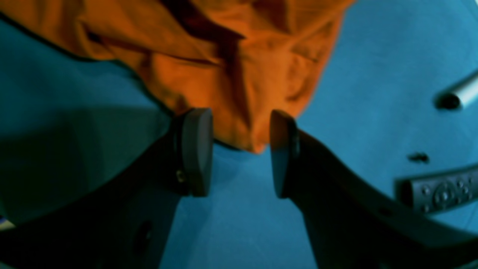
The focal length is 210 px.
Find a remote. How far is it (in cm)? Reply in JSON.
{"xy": [435, 192], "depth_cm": 20.5}
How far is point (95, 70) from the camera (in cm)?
15.7
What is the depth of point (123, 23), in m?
0.132
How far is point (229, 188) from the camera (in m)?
0.185
